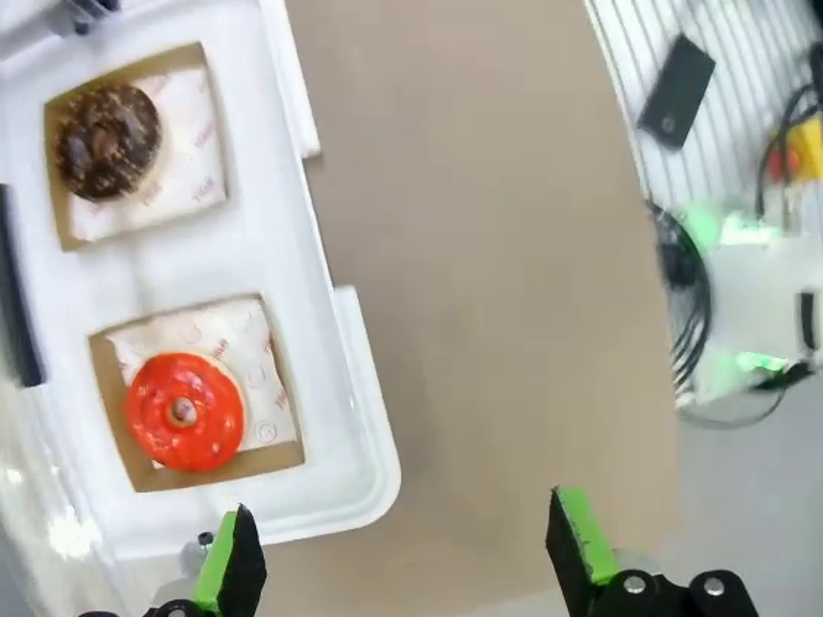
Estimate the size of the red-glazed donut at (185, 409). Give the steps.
True span ≈ 8.7 cm
Edges: (185, 353), (185, 471)
Span in pixels = 471 - 353 = 118 px
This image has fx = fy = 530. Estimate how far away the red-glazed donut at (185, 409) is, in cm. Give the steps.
Depth = focal length * true span / span in pixels = 530 * 8.7 / 118 = 39.1 cm
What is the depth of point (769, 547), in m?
0.86
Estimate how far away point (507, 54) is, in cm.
35.6
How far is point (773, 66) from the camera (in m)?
0.46
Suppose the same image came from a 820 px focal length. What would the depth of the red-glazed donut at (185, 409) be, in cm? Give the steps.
Depth = focal length * true span / span in pixels = 820 * 8.7 / 118 = 60.5 cm
